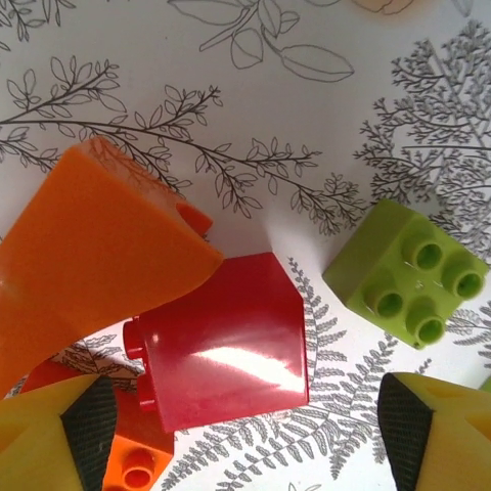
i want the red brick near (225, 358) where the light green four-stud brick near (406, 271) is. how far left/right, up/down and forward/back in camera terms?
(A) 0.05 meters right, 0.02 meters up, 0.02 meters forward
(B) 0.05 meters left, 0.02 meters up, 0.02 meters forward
(A) 0.05 meters right, 0.02 meters up, 0.02 meters forward
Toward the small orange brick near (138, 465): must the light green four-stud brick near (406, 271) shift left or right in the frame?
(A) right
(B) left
(B) left
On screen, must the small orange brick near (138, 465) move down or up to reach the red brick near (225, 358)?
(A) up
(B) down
(A) up
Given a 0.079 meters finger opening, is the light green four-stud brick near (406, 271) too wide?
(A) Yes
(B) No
(B) No
